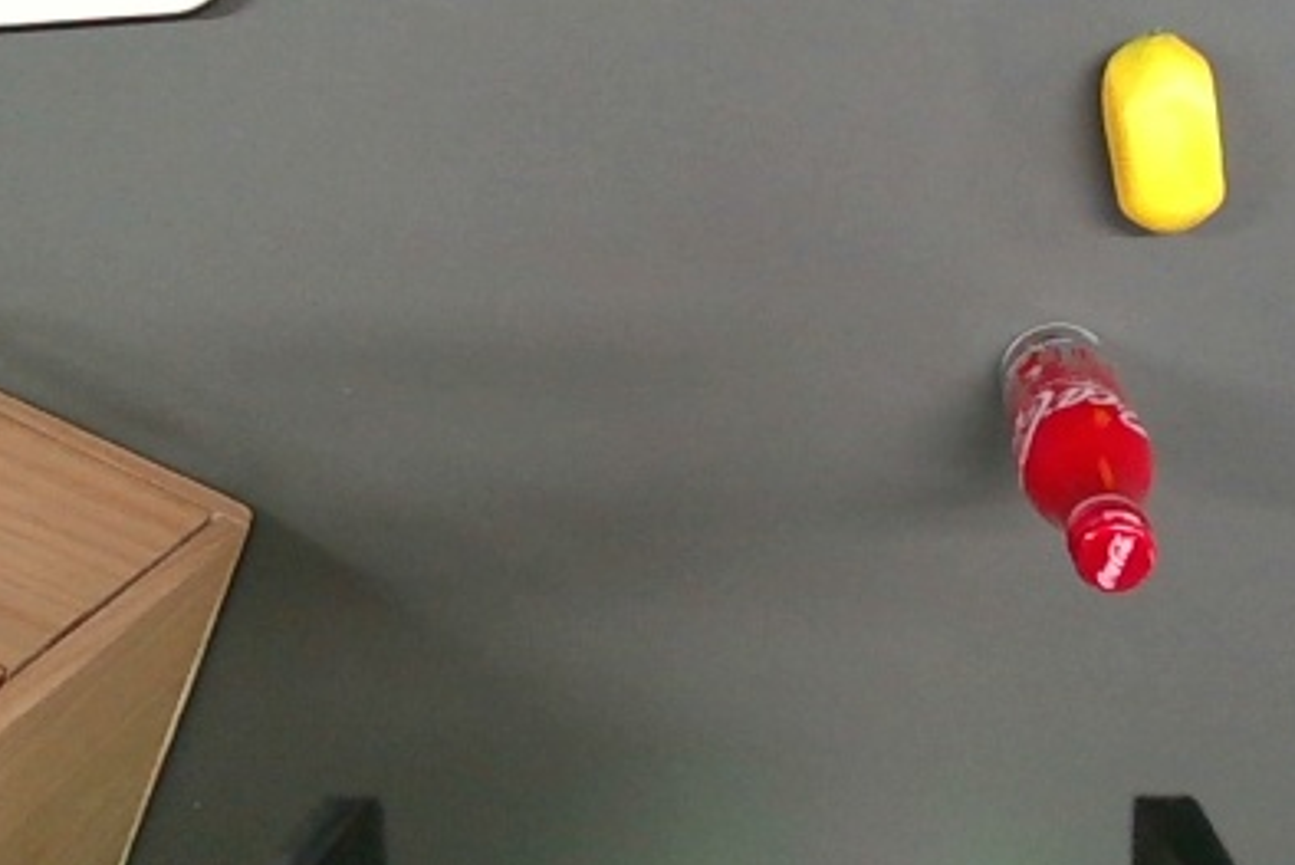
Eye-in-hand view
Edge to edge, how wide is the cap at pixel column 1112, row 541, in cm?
2.8 cm
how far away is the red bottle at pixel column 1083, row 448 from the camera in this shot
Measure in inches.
18.2 in
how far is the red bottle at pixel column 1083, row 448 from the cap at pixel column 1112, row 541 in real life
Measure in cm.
5.2 cm
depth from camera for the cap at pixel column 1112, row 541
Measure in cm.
41.9 cm
